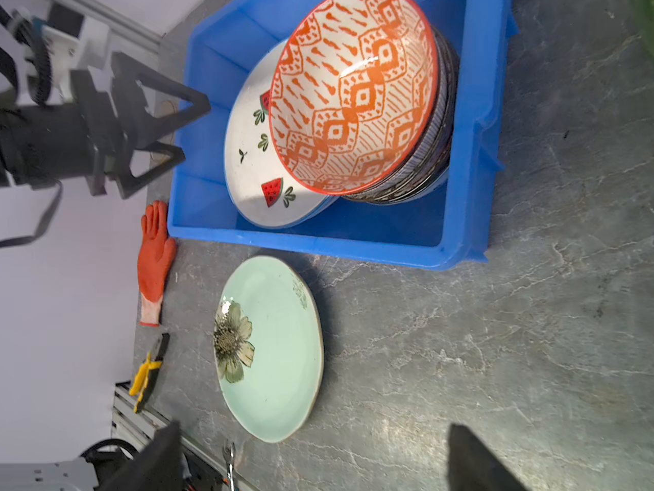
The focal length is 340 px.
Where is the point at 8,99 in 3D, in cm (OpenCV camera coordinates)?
(-24.4, -10.4, 25.5)

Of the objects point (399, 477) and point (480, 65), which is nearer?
point (480, 65)

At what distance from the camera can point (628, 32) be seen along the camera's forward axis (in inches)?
9.14

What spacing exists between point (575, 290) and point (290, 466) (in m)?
0.33

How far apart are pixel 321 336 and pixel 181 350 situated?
13.22 inches

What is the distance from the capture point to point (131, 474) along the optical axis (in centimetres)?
7.9

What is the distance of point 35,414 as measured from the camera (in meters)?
0.64

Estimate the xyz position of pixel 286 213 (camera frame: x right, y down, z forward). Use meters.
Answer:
(-0.044, -0.032, 0.369)

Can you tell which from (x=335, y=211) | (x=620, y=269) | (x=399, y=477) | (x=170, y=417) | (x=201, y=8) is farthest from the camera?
(x=201, y=8)

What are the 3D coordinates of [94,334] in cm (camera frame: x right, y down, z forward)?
(-49.1, 17.6, 70.4)

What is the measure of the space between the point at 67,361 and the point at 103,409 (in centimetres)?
13.2

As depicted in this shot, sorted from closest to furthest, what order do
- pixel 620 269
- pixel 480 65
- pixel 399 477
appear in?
1. pixel 480 65
2. pixel 620 269
3. pixel 399 477

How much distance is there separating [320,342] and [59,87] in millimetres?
326

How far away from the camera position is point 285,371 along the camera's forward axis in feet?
1.30

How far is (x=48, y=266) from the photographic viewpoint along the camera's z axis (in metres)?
0.64

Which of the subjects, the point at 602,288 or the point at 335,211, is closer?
the point at 602,288

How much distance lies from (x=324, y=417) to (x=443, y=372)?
144mm

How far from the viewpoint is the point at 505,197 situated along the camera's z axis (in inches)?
10.62

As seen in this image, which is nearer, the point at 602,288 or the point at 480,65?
the point at 480,65

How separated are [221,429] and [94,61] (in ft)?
1.44

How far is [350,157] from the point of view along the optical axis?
264 mm

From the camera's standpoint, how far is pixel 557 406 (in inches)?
9.32

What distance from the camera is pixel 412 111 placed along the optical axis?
23.6 cm
